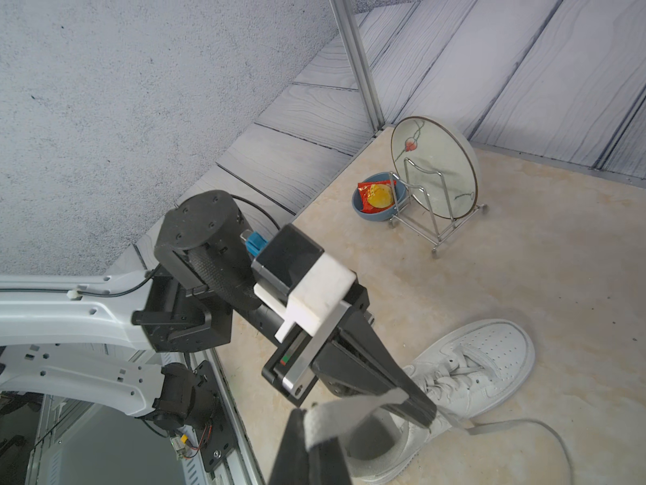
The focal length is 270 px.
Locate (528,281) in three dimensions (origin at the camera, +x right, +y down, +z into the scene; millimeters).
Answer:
(301, 54, 413)

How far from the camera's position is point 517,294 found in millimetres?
410

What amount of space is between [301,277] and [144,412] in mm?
438

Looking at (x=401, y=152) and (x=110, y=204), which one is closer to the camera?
(x=401, y=152)

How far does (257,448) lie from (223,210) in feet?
1.41

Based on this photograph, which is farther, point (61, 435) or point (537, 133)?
point (61, 435)

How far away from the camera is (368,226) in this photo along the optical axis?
60.4 centimetres

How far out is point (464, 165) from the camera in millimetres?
401

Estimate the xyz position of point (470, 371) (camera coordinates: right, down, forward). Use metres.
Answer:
(0.171, 0.141, 0.319)

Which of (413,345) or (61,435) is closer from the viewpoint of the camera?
(413,345)

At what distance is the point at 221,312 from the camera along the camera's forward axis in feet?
0.82

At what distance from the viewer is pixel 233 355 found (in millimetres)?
570

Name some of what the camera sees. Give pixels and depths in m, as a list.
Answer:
- shoe (485,365): 0.320 m

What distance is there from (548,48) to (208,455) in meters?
0.82

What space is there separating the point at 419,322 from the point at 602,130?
384 mm

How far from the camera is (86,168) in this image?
1.641 ft

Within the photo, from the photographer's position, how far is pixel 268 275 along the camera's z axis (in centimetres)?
17.2

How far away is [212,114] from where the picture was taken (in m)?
0.59
